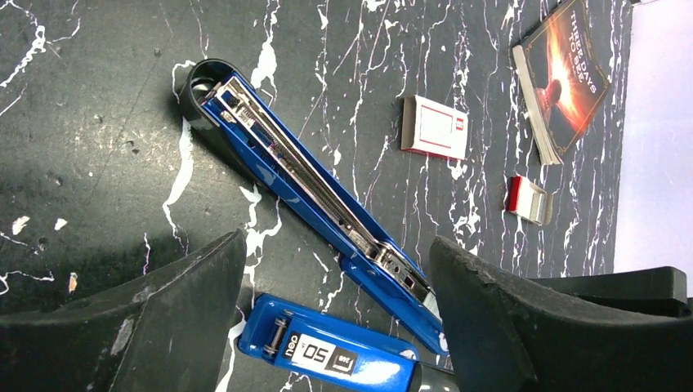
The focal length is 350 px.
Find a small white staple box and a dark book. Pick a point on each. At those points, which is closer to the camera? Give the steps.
Small white staple box: at (434, 124), depth ~ 26.7 cm
Dark book: at (564, 82), depth ~ 42.7 cm
Comparison: 26.7 < 42.7
Closer to the camera: small white staple box
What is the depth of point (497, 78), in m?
0.348
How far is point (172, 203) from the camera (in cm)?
16.4
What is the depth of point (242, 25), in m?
0.181
